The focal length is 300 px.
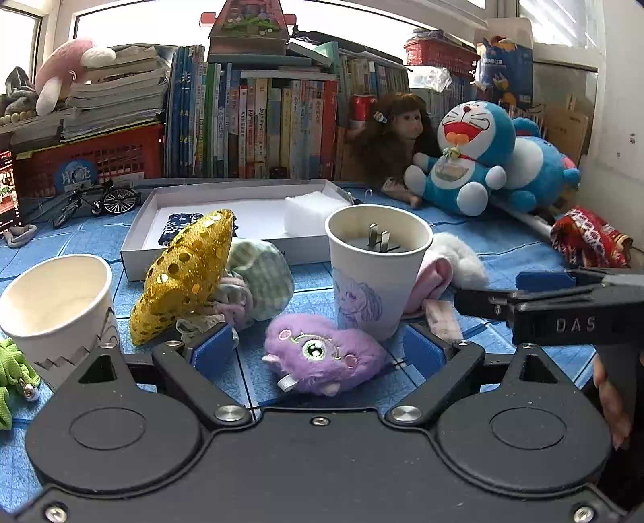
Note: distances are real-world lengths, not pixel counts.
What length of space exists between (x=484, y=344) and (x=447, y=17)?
99.9 cm

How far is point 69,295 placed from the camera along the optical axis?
0.134 m

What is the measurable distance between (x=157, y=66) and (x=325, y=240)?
0.475 metres

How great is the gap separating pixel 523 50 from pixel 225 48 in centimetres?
82.6

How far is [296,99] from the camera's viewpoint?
1.919 feet

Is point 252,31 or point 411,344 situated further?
point 252,31

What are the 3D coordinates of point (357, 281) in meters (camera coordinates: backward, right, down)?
(-0.197, 0.024, 0.018)

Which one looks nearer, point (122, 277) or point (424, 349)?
point (424, 349)

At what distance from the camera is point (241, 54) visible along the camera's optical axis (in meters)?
0.488

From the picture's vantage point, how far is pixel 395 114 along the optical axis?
55.1 cm

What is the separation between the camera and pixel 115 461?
36mm

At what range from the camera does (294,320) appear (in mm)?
194

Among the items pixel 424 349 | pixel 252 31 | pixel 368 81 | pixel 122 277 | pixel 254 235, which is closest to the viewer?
pixel 424 349

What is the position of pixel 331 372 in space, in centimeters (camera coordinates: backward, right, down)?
(-16.7, 0.7, 6.9)

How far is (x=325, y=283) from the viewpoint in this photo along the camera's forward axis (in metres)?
0.297

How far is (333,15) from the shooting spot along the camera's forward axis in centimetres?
64.5

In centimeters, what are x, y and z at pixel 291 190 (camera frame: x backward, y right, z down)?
(-51.2, -5.0, -10.9)

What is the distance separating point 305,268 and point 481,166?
0.382m

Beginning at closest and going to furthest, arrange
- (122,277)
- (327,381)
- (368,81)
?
(327,381), (122,277), (368,81)

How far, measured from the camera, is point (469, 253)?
30.4 cm

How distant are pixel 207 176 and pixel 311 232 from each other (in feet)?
1.144

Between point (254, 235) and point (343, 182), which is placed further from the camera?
point (343, 182)

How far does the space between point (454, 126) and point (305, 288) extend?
0.440 meters
